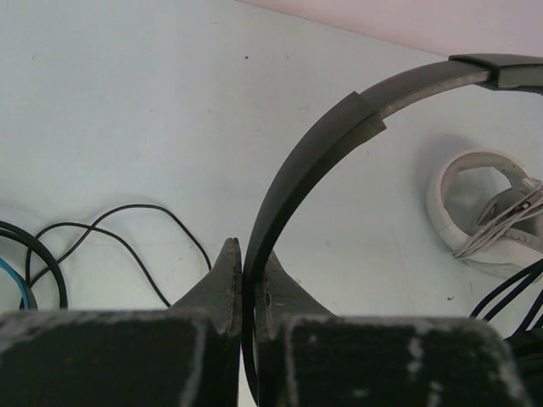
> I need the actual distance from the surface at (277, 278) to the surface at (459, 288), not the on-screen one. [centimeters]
52.8 cm
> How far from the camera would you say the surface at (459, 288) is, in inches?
21.3 in
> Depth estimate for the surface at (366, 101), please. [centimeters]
9.0 cm
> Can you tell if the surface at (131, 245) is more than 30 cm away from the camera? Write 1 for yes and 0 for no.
1
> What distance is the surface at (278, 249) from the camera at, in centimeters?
46.0 cm
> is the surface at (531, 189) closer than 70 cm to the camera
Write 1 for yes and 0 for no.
1
